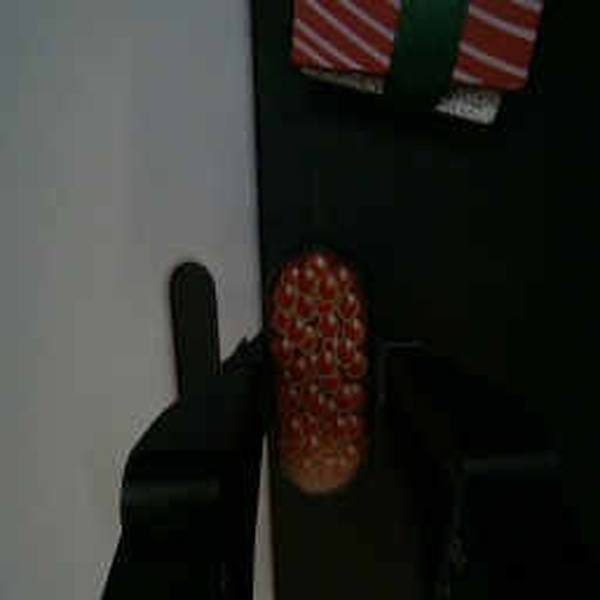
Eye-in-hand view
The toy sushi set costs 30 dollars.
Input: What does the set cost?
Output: 30 dollars
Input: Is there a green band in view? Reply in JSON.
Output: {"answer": "yes"}
Input: How far is the object at (446, 282) away from the salmon roe sushi at (317, 371)? No need to be exact.
Output: 82 millimetres
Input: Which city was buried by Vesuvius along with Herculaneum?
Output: Pompeii
Input: Does the salmon roe sushi at (317, 371) measure wider than 20 millimetres across? (yes/no)
Output: yes
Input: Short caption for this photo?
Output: Gripper at a toy sushi piece
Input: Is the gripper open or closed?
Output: The gripper is partly open, with its jaws on either side of an object.
